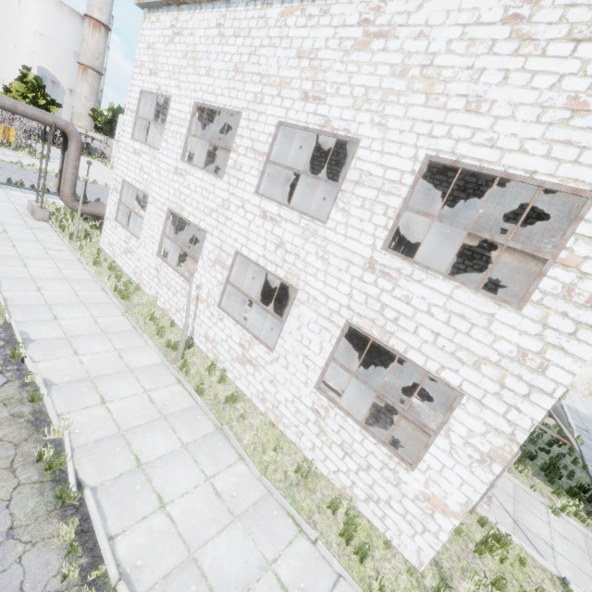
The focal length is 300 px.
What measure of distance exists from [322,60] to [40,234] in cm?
1516

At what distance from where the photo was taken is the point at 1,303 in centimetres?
883

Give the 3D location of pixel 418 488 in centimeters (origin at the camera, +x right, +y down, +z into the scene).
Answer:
(262, 412, 632)

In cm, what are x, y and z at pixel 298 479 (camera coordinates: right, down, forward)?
(6, 452, 729)

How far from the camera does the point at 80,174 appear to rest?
32000mm

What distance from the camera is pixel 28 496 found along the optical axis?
499cm

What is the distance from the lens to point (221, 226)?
10016 millimetres

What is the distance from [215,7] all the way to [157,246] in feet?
28.4

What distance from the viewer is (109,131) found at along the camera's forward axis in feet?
169

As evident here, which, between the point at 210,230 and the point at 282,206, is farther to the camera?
the point at 210,230

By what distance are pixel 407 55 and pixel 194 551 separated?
10.5 m

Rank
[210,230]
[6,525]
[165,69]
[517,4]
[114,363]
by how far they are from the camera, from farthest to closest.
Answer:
[165,69] → [210,230] → [114,363] → [517,4] → [6,525]

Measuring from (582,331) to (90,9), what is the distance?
4509 inches

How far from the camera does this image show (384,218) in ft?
21.9

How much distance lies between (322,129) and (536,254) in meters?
5.59

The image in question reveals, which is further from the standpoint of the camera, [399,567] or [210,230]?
[210,230]

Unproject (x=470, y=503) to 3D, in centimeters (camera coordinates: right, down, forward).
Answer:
(338, 403, 574)

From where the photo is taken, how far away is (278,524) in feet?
20.1

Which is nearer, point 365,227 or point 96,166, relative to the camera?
point 365,227

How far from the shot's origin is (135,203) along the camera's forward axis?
16062 mm

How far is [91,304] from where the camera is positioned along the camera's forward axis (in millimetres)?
10703

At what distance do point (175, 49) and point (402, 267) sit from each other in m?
12.5

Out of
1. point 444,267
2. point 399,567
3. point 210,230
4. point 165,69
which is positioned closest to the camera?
point 399,567
